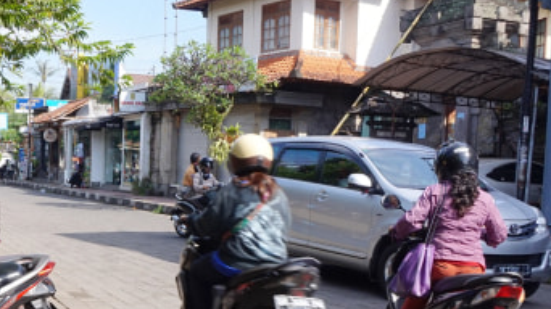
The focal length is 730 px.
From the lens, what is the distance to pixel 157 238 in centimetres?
1272

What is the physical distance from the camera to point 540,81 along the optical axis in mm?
16362

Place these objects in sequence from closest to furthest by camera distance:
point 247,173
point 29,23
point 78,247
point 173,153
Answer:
point 247,173, point 29,23, point 78,247, point 173,153

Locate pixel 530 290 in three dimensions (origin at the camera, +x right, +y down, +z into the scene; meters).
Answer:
(2.66, 1.43, 7.84)

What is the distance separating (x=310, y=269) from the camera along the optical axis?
4.02 meters

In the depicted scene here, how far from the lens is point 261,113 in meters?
22.2

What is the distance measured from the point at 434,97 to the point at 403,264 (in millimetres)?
17151

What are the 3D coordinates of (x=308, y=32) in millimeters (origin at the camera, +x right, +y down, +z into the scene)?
(980, -3721, 22923)

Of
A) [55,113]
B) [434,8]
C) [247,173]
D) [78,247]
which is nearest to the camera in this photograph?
[247,173]

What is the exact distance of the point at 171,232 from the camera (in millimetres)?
14061

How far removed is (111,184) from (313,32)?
14435 mm

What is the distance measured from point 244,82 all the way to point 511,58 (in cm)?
827

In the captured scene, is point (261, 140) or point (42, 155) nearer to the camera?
point (261, 140)

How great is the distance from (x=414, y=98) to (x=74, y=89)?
3074cm

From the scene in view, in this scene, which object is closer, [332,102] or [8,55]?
[8,55]

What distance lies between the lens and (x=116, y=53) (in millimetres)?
7563

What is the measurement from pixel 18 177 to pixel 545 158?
35942 mm

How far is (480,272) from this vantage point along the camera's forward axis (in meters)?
4.44

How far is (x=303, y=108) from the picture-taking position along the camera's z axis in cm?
2258

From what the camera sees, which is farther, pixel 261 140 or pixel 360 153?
pixel 360 153

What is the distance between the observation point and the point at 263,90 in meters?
21.3

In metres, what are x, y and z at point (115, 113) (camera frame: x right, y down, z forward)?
(-6.66, -1.72, 29.93)

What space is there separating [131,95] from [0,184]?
15.0 meters
